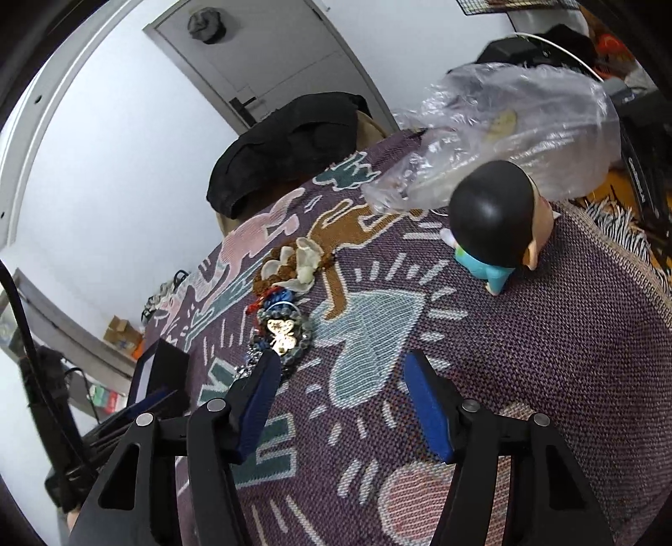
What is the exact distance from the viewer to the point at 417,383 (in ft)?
0.31

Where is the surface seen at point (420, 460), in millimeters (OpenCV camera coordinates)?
(48, 103, 126)

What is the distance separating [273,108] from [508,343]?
5.472 feet

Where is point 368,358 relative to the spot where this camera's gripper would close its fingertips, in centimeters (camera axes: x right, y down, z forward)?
(2.1, 1.6, 6.3)

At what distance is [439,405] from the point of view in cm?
7.6

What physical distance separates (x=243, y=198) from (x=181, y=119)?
47.87 inches

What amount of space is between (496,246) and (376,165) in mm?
309

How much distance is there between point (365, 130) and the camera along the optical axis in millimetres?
549

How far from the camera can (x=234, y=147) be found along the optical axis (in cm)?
61.2

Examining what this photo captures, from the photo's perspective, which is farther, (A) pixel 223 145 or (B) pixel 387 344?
(A) pixel 223 145

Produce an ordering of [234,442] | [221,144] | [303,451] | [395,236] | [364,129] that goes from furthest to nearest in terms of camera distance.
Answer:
[221,144] > [364,129] > [395,236] > [303,451] > [234,442]

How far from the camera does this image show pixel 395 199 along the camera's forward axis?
0.22 m

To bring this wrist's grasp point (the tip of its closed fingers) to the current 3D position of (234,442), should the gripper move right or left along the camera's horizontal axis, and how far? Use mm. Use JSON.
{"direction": "left", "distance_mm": 32}

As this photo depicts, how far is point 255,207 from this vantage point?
64.7 centimetres

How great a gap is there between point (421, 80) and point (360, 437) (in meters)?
1.26

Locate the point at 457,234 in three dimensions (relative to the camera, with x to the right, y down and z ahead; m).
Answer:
(0.069, -0.032, 0.139)

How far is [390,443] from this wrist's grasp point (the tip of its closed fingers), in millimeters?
71

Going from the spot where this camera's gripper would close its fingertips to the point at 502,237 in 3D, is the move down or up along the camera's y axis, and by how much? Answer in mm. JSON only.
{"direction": "up", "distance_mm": 63}

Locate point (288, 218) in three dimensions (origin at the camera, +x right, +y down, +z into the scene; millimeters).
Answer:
(-89, -123, 432)

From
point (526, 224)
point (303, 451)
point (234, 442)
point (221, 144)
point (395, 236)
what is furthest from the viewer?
point (221, 144)

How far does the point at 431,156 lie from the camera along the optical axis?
0.19m

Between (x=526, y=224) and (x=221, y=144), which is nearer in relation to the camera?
(x=526, y=224)

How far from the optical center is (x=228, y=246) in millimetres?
472

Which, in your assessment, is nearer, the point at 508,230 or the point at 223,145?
the point at 508,230

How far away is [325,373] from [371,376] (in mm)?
43

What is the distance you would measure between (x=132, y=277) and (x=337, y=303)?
2.27 meters

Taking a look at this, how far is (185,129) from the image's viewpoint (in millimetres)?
1172
